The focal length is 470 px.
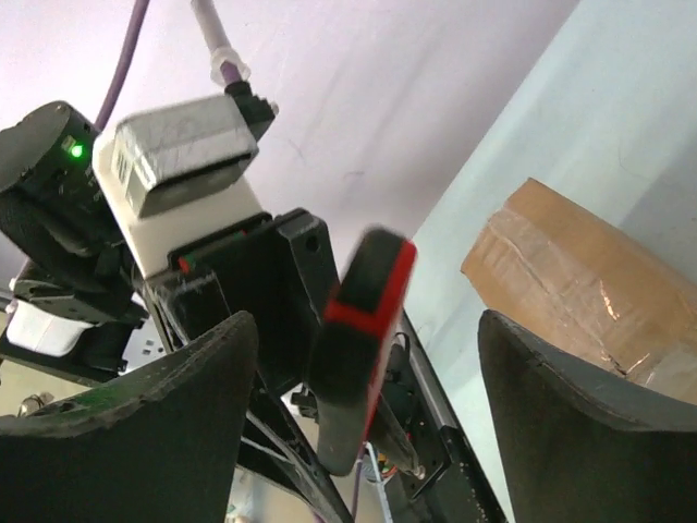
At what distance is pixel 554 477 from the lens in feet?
0.280

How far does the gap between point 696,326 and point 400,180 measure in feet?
1.885

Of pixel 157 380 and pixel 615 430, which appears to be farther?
pixel 157 380

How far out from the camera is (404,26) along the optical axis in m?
0.651

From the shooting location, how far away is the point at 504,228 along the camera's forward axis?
364mm

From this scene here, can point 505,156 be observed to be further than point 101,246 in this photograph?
Yes

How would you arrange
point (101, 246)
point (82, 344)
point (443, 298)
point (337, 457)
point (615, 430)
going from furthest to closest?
point (443, 298), point (82, 344), point (101, 246), point (337, 457), point (615, 430)

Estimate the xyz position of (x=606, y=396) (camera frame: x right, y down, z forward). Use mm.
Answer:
(44, 23, 77)

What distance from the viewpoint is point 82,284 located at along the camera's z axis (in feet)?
0.895

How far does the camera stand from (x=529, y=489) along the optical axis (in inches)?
3.91

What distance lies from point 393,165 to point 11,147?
1.931 feet

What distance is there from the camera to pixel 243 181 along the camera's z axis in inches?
8.20

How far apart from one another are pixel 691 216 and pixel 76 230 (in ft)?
1.413

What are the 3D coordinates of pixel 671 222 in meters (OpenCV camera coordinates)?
(0.271, -0.032, 0.378)

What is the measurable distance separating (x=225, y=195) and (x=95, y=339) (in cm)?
34.6

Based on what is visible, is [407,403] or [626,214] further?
[407,403]

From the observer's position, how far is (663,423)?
63mm

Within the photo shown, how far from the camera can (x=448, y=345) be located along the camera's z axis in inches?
22.18

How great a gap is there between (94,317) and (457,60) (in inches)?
23.70

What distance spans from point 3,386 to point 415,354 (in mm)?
690

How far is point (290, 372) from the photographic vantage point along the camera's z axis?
24.5 centimetres

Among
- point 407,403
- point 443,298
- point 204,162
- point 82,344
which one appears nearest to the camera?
point 204,162

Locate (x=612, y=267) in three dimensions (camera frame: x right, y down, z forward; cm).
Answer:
(15.8, 0.4, 27.2)
